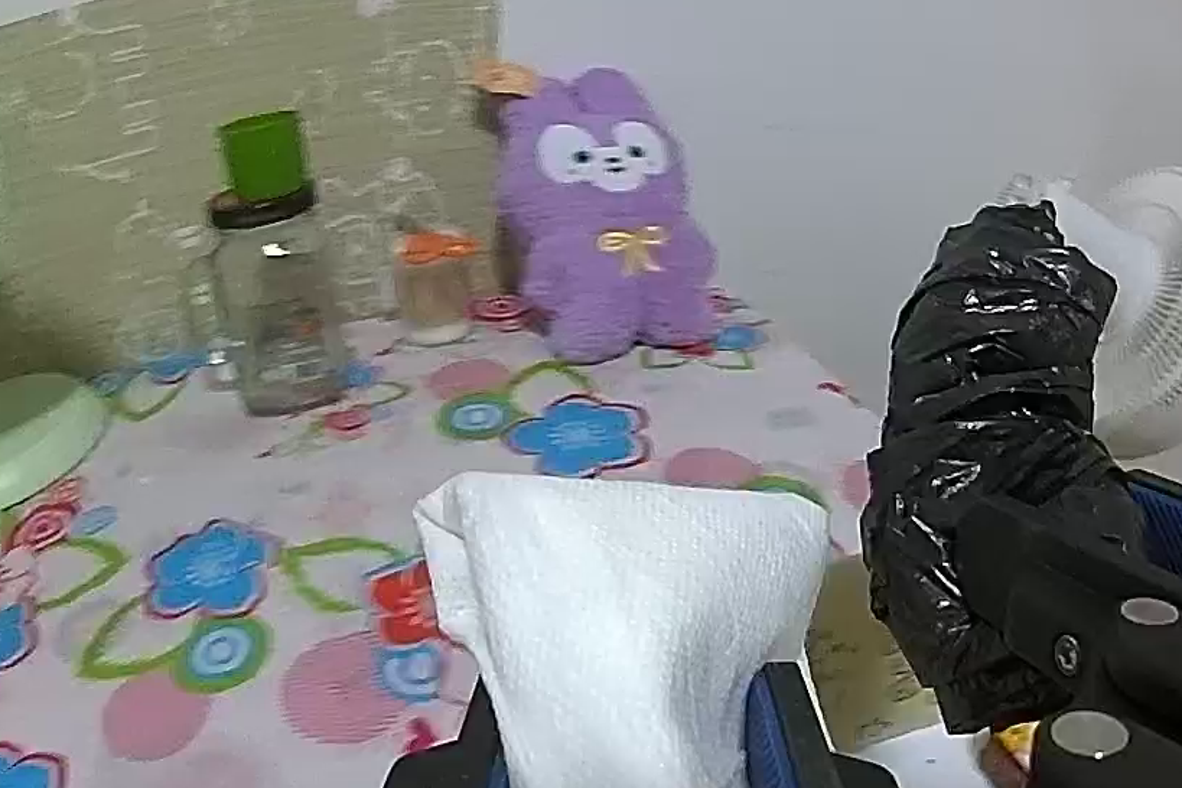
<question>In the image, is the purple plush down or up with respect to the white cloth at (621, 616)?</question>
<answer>up</answer>
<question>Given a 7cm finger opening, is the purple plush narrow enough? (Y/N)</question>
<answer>N</answer>
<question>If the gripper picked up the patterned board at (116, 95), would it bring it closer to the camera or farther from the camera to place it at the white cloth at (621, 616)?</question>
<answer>closer</answer>
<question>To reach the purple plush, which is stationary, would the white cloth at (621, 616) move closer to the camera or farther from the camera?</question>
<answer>farther</answer>
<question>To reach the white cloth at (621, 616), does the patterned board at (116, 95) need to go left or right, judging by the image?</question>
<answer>right</answer>
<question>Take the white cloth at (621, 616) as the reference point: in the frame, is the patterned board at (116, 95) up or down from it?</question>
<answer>up</answer>
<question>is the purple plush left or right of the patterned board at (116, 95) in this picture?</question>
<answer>right</answer>
